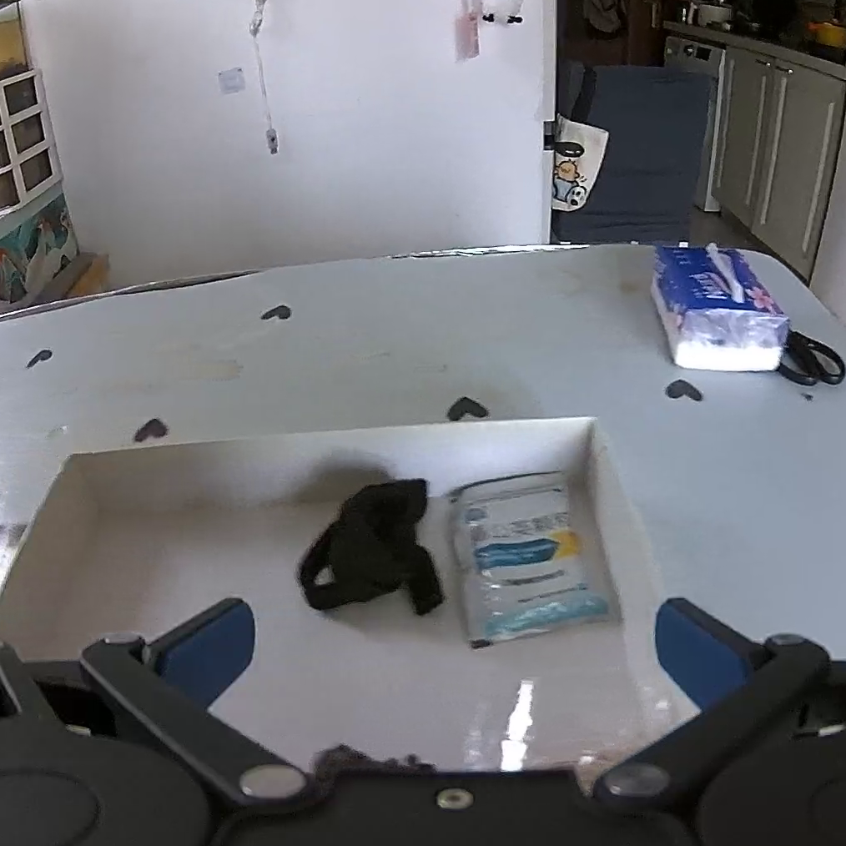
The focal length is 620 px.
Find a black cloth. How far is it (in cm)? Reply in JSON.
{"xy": [374, 558], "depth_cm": 28.7}
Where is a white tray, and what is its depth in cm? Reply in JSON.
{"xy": [601, 463], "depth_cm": 32.2}
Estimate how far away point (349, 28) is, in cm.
104.2
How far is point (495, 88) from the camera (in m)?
1.16
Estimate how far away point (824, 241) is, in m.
1.74
